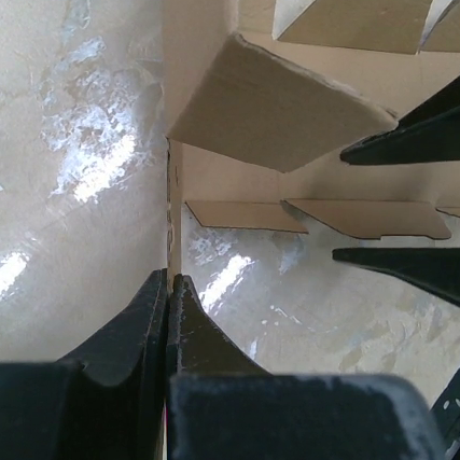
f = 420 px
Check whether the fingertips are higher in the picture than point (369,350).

Yes.

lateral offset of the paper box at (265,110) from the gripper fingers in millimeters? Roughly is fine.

25 mm to the right.

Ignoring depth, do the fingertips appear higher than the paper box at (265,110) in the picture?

No.

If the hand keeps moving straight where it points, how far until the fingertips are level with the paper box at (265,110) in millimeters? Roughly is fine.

5 mm.

